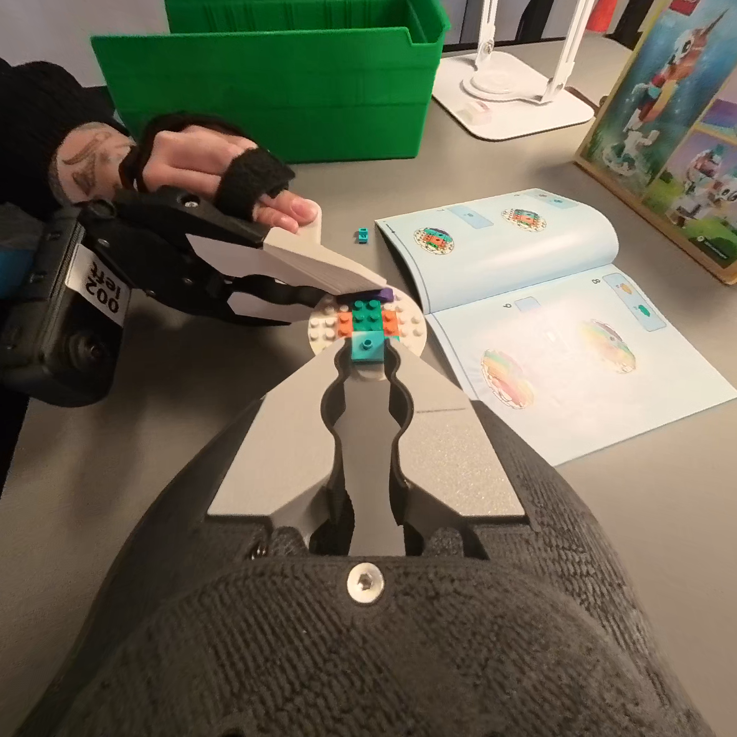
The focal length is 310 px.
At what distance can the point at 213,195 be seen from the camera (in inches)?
6.29

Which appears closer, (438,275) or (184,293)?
(184,293)

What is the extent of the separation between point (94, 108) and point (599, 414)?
17.66 inches

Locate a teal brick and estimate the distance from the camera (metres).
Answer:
[366,346], 0.152 metres

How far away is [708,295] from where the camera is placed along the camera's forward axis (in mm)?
244

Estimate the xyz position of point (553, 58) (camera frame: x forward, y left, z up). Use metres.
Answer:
(0.469, -0.281, 0.469)

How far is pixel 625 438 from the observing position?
0.189 metres

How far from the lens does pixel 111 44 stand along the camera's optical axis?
23.6cm

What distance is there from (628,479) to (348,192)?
32.3 centimetres

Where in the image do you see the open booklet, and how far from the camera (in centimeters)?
[518, 255], 24.0 centimeters

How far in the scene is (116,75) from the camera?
0.830 feet

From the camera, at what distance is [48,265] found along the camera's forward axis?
0.155 metres

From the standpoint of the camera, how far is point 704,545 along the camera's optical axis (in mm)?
162

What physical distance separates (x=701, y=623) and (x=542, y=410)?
11.7cm

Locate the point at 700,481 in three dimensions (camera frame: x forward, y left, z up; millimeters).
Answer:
(178, -191, -65)

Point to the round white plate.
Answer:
(411, 324)

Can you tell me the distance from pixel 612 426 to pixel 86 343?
0.300 metres

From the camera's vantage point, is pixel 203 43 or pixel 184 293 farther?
pixel 203 43

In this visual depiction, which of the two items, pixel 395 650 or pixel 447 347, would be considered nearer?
pixel 395 650

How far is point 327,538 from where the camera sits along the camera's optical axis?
164 millimetres
